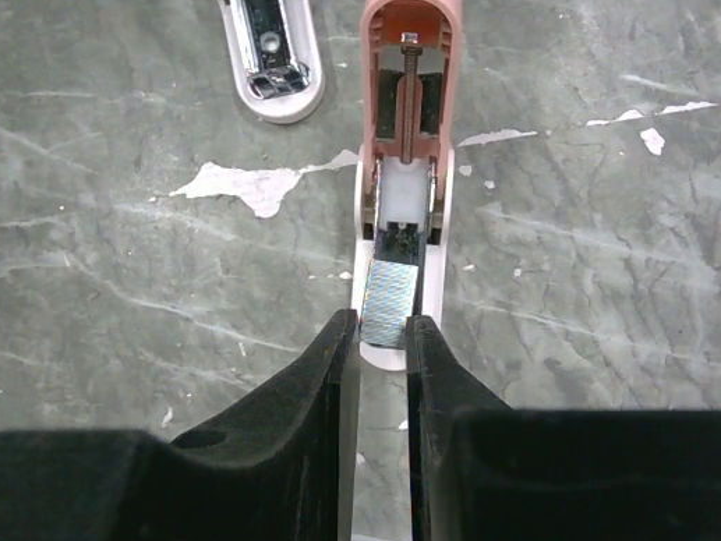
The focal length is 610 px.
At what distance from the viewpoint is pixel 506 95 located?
0.188 metres

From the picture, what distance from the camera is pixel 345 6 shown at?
0.638 ft

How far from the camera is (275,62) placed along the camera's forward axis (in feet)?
0.608

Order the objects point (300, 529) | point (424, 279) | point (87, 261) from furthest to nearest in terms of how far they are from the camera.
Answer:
point (87, 261), point (424, 279), point (300, 529)

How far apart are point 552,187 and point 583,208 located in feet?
0.038

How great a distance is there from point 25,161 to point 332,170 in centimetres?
10.0

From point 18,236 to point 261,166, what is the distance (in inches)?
3.21

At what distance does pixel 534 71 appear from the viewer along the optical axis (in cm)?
18.8

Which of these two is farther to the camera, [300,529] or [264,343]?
[264,343]

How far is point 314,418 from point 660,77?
0.165 meters

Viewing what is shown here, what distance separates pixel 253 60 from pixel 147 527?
0.170 m

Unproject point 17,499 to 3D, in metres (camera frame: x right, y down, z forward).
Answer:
(-0.018, 0.012, 0.033)

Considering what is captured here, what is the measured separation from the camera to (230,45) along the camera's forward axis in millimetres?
190

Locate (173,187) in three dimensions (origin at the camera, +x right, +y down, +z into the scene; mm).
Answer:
(-59, -27, 198)

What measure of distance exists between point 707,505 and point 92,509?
32mm

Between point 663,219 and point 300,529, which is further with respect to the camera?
point 663,219

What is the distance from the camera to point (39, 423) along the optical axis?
7.87 inches

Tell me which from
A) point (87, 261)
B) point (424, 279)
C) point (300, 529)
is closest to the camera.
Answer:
point (300, 529)

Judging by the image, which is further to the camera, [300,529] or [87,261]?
[87,261]

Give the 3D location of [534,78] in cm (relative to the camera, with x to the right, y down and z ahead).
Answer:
(5.6, -6.1, 18.8)

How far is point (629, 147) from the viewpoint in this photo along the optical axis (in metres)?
0.184

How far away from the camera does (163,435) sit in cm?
19.6

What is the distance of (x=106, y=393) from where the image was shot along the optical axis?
198mm
